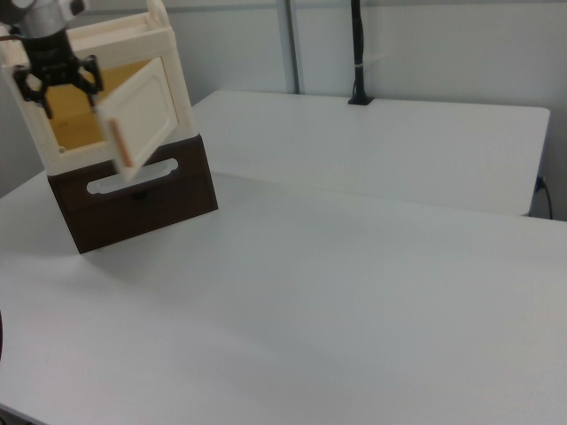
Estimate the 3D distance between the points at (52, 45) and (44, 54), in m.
0.020
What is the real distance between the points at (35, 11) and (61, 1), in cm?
5.2
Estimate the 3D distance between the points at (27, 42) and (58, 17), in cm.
6.8
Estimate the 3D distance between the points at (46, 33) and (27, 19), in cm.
3.3
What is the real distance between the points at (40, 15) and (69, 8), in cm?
6.1
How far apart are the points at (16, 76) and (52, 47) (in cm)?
9.7
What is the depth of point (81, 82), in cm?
96.5
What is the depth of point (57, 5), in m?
0.856
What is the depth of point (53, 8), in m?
0.849
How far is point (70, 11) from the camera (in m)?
0.888
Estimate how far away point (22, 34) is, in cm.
85.4
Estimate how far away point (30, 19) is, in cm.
83.5
